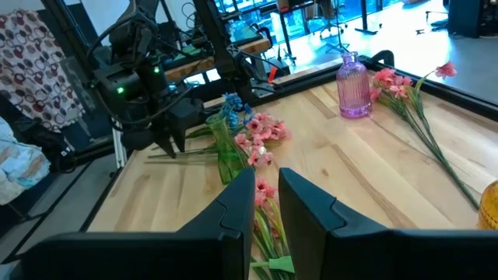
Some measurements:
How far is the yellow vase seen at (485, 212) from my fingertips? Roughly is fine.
8 inches in a straight line.
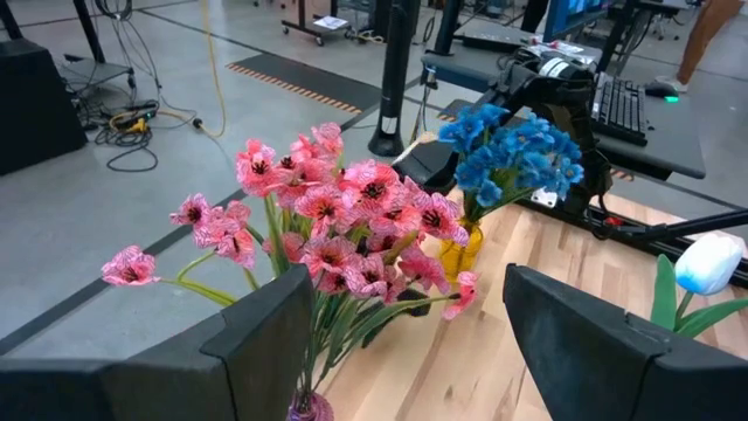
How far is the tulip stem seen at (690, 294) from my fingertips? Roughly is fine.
12 inches in a straight line.
